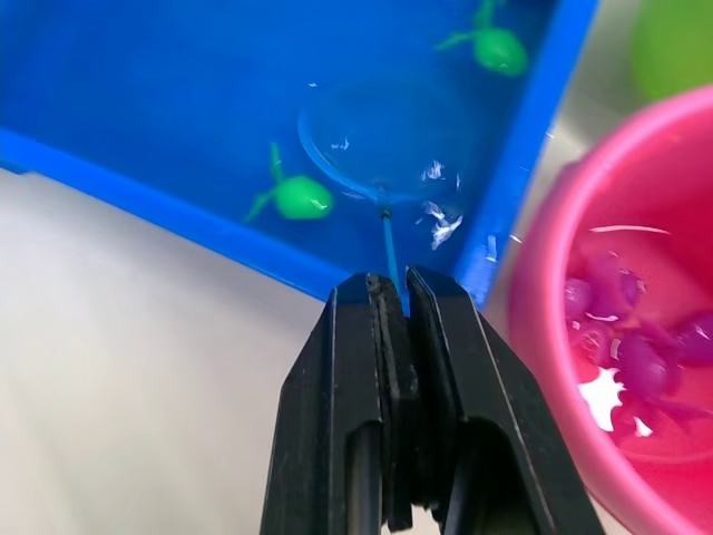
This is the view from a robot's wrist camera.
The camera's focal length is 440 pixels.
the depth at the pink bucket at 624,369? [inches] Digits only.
6
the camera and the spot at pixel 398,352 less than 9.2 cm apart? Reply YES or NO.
YES
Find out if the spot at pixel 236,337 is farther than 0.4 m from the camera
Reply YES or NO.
NO
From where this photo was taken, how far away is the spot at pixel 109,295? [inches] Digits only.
8
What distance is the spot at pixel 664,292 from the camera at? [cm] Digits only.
16
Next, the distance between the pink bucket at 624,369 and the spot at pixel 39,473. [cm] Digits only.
25
